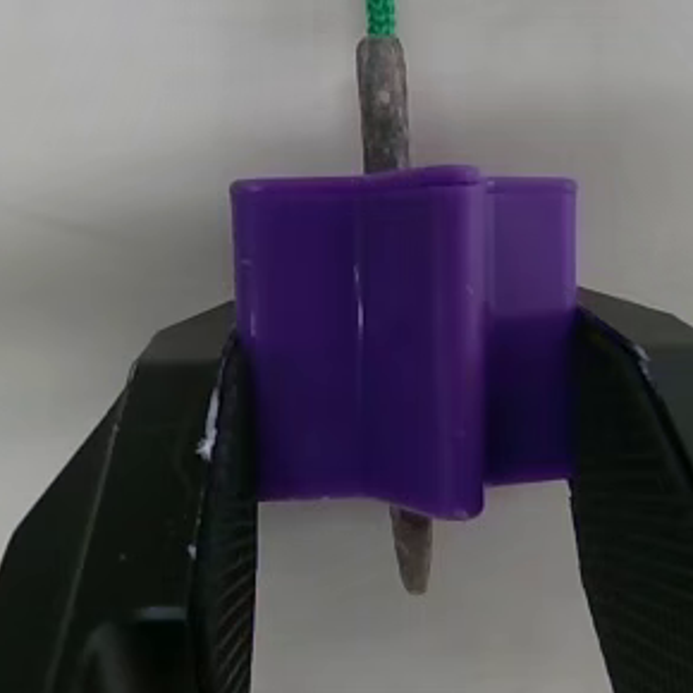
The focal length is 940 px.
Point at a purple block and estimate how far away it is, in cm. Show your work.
Location: (405, 297)
Edge pixels: (403, 173), (403, 505)
Apparent size = 505 − 173 = 332 px
True size ≈ 2.9 cm
Distance = focal length × true size ÷ apparent size = 940 × 2.9 ÷ 332 = 8.2 cm
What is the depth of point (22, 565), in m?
0.063
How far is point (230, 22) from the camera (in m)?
0.104
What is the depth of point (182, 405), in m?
0.074
